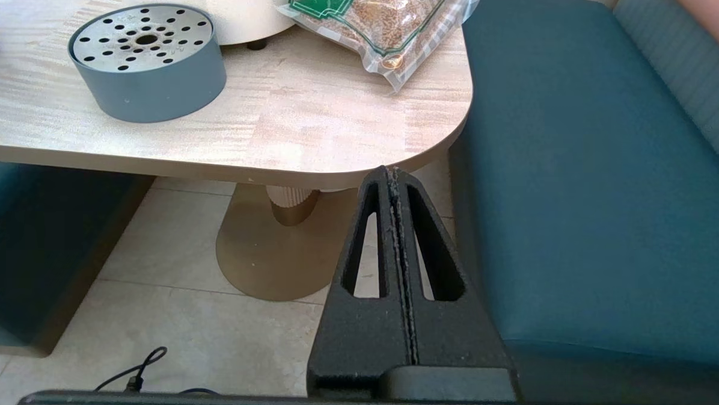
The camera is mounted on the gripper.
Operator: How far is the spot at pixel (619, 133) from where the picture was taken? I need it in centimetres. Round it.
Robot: about 79 centimetres
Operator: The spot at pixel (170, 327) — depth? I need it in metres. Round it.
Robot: about 0.90 metres
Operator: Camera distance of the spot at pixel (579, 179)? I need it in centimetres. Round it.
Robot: about 71 centimetres
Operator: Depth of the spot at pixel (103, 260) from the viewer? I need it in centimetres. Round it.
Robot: about 98 centimetres
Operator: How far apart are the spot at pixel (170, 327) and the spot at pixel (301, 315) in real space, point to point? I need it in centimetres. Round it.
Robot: about 31 centimetres
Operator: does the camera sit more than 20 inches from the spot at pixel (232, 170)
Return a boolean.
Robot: false
